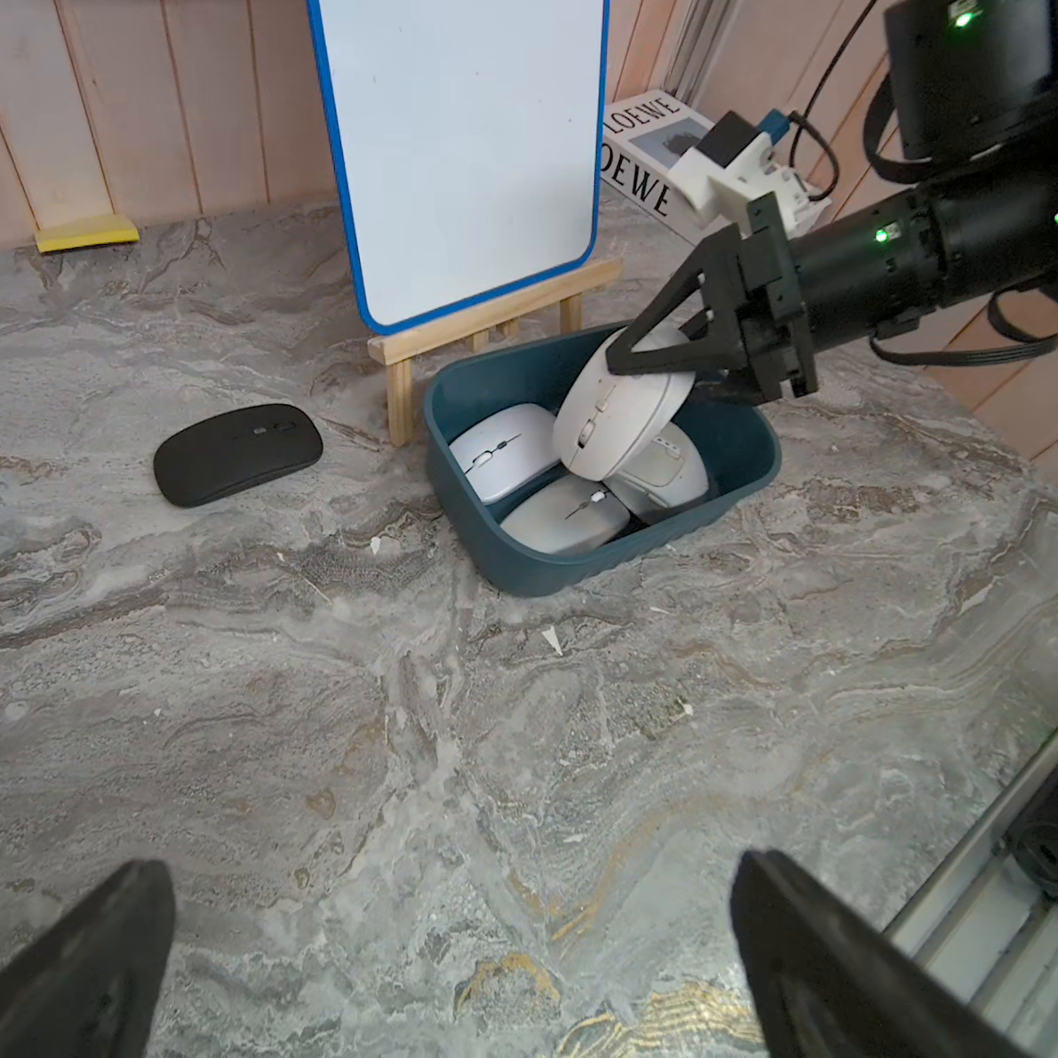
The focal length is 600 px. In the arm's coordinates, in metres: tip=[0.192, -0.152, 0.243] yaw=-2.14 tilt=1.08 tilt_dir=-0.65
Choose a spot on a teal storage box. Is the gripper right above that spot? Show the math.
Teal storage box: pixel (477, 385)
Where the gripper would land: (379, 939)
Error right in the image ≈ 0.044 m
Error up in the image ≈ 0.311 m
Image right, in the arm's axes = (cos(yaw), sin(yaw)) = (cos(-2.14), sin(-2.14)) = (-0.539, -0.842)
Image up, in the arm's axes = (-sin(yaw), cos(yaw)) = (0.842, -0.539)
Move = error right · image right + error up · image up = 0.044 · (-0.539, -0.842) + 0.311 · (0.842, -0.539) = (0.238, -0.205) m
Target = tip + move = (0.192, -0.152) + (0.238, -0.205) = (0.430, -0.357) m
Length of the move = √(0.238² + (-0.205)²) = 0.314 m
Lined up (within 0.02 m)? 0.314 ≥ 0.02, so no
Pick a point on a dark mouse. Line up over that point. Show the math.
Dark mouse: pixel (251, 445)
Where the gripper would land: (379, 939)
Error right in the image ≈ -0.105 m
Error up in the image ≈ 0.259 m
Image right, in the arm's axes = (cos(yaw), sin(yaw)) = (cos(-2.14), sin(-2.14)) = (-0.539, -0.842)
Image up, in the arm's axes = (-sin(yaw), cos(yaw)) = (0.842, -0.539)
Move = error right · image right + error up · image up = -0.105 · (-0.539, -0.842) + 0.259 · (0.842, -0.539) = (0.275, -0.051) m
Target = tip + move = (0.192, -0.152) + (0.275, -0.051) = (0.467, -0.203) m
Length of the move = √(0.275² + (-0.051)²) = 0.280 m
Lined up to begin with (within 0.02 m)? 0.280 ≥ 0.02, so no
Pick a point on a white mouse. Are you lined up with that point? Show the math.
White mouse: pixel (613, 416)
Where the gripper would land: (379, 939)
Error right in the image ≈ 0.116 m
Error up in the image ≈ 0.243 m
Image right, in the arm's axes = (cos(yaw), sin(yaw)) = (cos(-2.14), sin(-2.14)) = (-0.539, -0.842)
Image up, in the arm's axes = (-sin(yaw), cos(yaw)) = (0.842, -0.539)
Move = error right · image right + error up · image up = 0.116 · (-0.539, -0.842) + 0.243 · (0.842, -0.539) = (0.142, -0.229) m
Target = tip + move = (0.192, -0.152) + (0.142, -0.229) = (0.334, -0.381) m
Length of the move = √(0.142² + (-0.229)²) = 0.269 m
Lined up (within 0.02 m)? 0.269 ≥ 0.02, so no
